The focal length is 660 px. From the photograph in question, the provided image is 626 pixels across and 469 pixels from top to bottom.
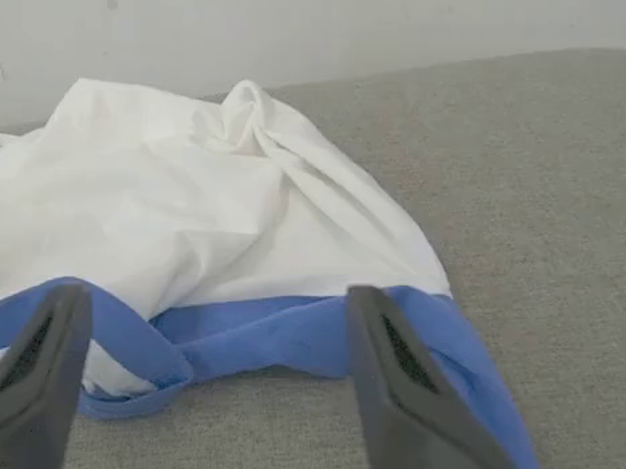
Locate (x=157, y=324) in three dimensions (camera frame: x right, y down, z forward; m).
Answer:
(-0.068, 0.039, 0.282)

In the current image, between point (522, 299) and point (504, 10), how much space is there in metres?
0.427

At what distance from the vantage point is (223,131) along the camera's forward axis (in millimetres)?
360

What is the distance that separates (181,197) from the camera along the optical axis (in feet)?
1.064

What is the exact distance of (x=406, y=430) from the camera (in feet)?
0.283

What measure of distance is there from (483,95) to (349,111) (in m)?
0.093

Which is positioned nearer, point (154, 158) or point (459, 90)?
point (154, 158)

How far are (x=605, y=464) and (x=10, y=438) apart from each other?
0.223 m

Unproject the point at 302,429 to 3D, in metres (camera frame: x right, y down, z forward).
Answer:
(-0.005, 0.074, 0.256)

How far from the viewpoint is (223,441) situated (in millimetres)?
252

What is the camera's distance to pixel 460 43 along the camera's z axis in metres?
0.662

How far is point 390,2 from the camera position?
2.051 feet

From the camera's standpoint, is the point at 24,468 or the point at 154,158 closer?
the point at 24,468

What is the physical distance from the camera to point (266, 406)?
26.3 centimetres

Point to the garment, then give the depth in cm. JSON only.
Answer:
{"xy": [158, 209], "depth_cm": 31.9}

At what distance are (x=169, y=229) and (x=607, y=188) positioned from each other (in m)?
0.230

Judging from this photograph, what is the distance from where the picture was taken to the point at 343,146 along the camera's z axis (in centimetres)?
41.4
